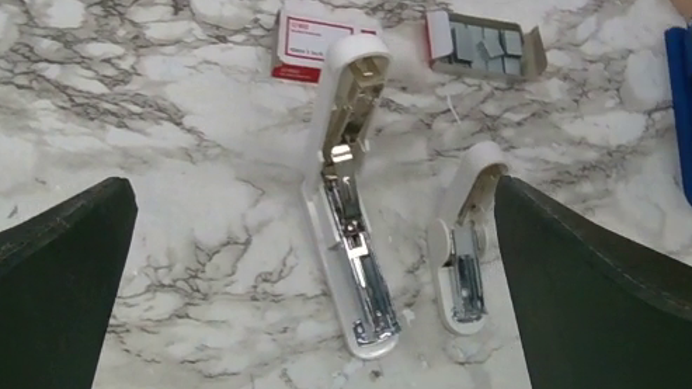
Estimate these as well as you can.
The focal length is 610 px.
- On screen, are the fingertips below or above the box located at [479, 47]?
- Below
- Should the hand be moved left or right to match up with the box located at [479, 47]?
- Right
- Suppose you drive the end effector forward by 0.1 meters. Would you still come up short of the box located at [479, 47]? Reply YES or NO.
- YES
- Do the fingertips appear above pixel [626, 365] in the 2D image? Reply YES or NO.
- YES
